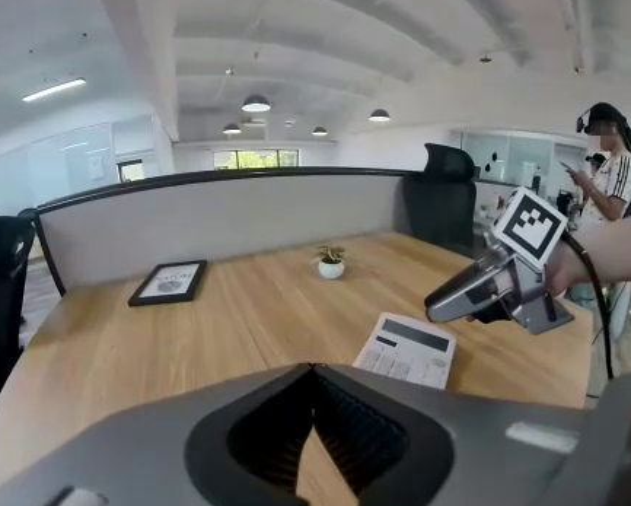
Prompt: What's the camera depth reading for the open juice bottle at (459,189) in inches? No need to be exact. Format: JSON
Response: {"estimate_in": null}

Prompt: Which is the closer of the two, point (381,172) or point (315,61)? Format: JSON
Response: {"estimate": "point (381,172)"}

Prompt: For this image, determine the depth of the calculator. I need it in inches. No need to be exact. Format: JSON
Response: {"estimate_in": 11}

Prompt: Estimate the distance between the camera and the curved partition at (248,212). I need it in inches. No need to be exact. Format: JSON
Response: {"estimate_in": 26}

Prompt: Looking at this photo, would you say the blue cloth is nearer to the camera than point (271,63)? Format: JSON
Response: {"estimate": null}

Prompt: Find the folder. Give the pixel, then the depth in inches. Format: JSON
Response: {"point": null, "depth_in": null}

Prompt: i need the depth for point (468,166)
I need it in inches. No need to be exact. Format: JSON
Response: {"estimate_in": 38}

